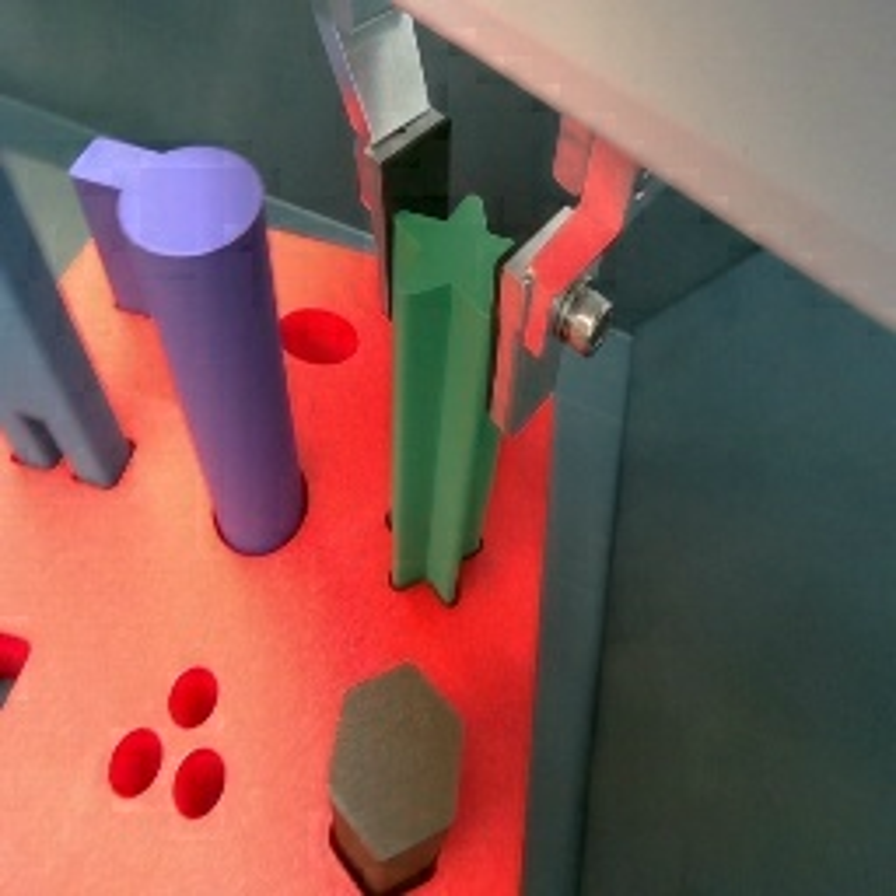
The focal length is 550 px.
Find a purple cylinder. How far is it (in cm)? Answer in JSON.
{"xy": [218, 334], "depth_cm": 14.0}
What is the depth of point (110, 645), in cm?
17.8
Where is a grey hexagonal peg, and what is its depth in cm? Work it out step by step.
Position in the image: (386, 761)
Endpoints: (330, 780), (460, 780)
Apparent size = 460 - 330 = 130 px
Physical size ≈ 3.0 cm
Distance = focal length * physical size / apparent size = 550 * 3.0 / 130 = 12.7 cm
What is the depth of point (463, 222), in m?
0.13
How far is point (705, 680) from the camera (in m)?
0.20
